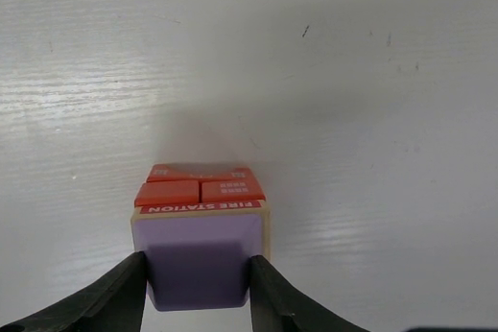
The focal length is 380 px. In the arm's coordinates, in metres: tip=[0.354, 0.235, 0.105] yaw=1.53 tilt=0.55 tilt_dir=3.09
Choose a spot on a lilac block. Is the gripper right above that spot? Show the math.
Lilac block: pixel (198, 256)
Spot straight below the gripper: (197, 263)
Gap right in the image ≈ 0.001 m
Gap up in the image ≈ 0.006 m
Image right, in the arm's axes = (cos(yaw), sin(yaw)) = (cos(1.53), sin(1.53)) = (0.041, 0.999)
Image up, in the arm's axes = (-sin(yaw), cos(yaw)) = (-0.999, 0.041)
Move = gap right · image right + gap up · image up = 0.001 · (0.041, 0.999) + 0.006 · (-0.999, 0.041) = (-0.006, 0.001) m
Target = tip + move = (0.354, 0.235) + (-0.006, 0.001) = (0.348, 0.236) m
Length of the move = √((-0.006)² + 0.001²) = 0.006 m
Lined up (within 0.02 m)? 0.006 < 0.02, so yes
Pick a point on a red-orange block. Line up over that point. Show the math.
Red-orange block: pixel (168, 193)
Spot straight below the gripper: (197, 263)
Gap right in the image ≈ -0.014 m
Gap up in the image ≈ 0.019 m
Image right, in the arm's axes = (cos(yaw), sin(yaw)) = (cos(1.53), sin(1.53)) = (0.041, 0.999)
Image up, in the arm's axes = (-sin(yaw), cos(yaw)) = (-0.999, 0.041)
Move = gap right · image right + gap up · image up = -0.014 · (0.041, 0.999) + 0.019 · (-0.999, 0.041) = (-0.020, -0.013) m
Target = tip + move = (0.354, 0.235) + (-0.020, -0.013) = (0.334, 0.222) m
Length of the move = √((-0.020)² + (-0.013)²) = 0.024 m
Lined up before the move (within 0.02 m)? 0.024 ≥ 0.02, so no
